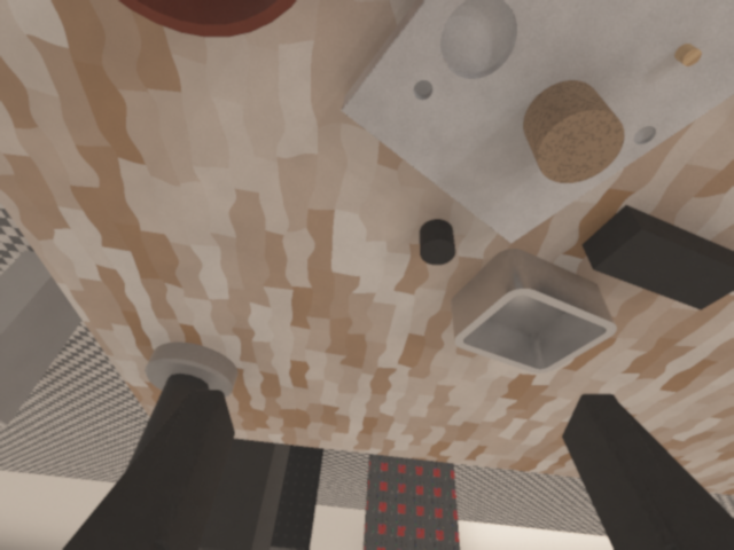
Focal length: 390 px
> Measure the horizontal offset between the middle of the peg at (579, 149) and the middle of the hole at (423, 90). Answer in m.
0.067 m
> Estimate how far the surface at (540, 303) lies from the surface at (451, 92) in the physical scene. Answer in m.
0.192 m
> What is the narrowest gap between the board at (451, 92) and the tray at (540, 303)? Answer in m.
0.022 m
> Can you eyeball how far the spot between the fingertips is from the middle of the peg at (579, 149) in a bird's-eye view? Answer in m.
0.077 m
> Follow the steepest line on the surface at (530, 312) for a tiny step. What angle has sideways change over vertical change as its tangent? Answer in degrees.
90 deg
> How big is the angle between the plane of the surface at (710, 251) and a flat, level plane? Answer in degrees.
89 deg
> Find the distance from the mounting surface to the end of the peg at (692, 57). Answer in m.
0.007 m
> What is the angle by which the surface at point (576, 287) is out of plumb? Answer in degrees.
0 deg
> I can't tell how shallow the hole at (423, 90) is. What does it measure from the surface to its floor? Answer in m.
0.006 m
